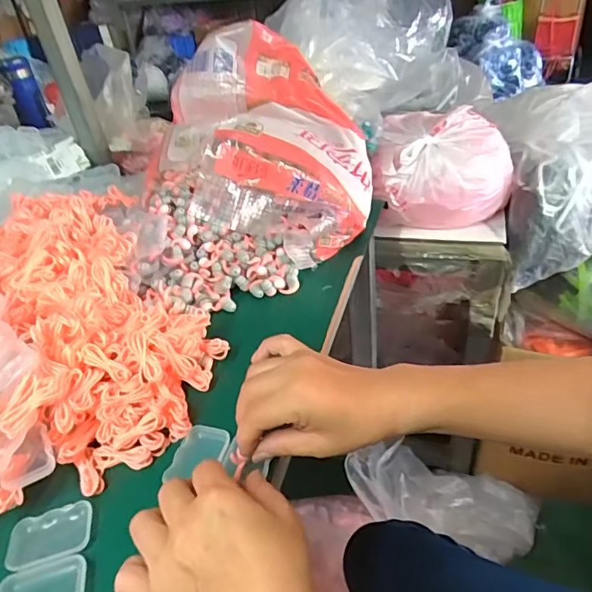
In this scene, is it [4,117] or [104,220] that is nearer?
[104,220]

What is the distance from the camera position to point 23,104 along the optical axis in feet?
3.58

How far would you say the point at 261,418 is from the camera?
1.073 ft

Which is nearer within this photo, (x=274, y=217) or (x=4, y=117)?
(x=274, y=217)

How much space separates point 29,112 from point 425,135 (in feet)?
2.96

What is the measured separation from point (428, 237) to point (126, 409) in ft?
1.69

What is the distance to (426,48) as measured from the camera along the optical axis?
0.91 metres

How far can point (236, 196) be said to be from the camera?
0.57 m

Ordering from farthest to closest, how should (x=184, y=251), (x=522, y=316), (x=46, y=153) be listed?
(x=522, y=316) > (x=46, y=153) > (x=184, y=251)

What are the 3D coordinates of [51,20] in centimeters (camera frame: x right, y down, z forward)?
(-34.2, -38.4, 67.9)

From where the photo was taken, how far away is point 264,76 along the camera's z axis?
65.2 centimetres

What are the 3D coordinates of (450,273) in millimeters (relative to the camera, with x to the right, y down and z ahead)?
(239, -34, 751)

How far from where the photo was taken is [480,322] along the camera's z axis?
79.3cm

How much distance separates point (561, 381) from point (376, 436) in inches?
5.46

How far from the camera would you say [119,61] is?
0.78m

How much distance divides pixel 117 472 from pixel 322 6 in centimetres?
89.9

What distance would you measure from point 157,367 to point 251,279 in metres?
0.17

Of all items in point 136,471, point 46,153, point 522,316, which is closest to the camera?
point 136,471

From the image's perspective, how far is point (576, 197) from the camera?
2.226 ft

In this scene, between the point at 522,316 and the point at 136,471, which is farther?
the point at 522,316

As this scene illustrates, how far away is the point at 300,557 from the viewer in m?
0.26

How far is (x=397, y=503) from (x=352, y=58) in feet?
2.73

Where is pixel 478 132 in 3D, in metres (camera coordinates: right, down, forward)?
(0.265, -0.237, 0.705)
